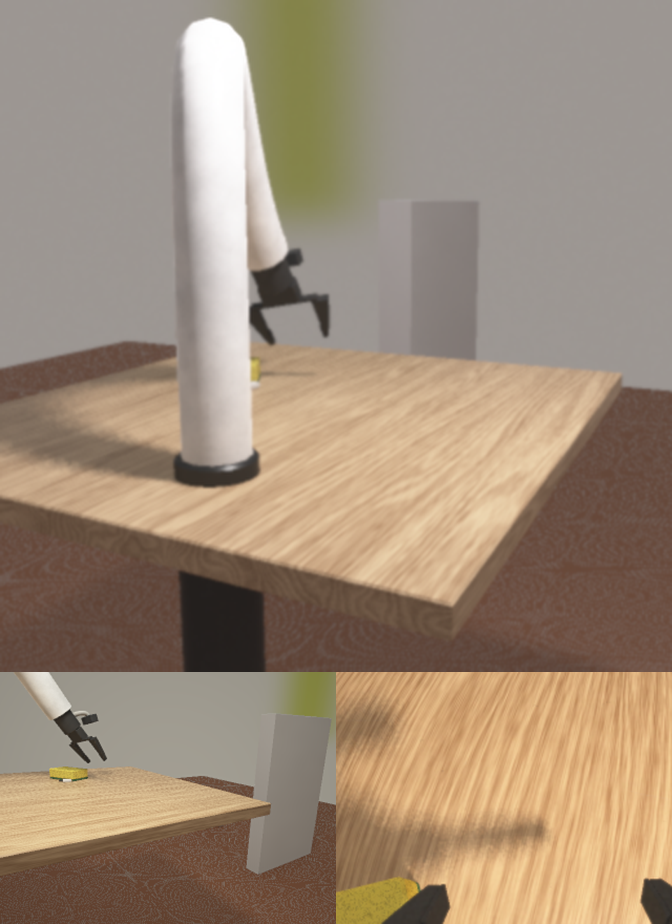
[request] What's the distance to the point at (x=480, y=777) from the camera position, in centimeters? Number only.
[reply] 20.0
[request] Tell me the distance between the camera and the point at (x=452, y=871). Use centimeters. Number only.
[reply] 17.6
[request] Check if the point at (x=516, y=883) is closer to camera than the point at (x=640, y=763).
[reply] yes
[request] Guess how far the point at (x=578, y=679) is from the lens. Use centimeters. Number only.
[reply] 24.1
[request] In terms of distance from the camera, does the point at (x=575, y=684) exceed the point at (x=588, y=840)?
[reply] yes
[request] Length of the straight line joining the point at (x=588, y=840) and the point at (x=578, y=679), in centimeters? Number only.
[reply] 15.2
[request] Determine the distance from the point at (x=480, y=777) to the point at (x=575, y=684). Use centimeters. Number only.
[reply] 12.6
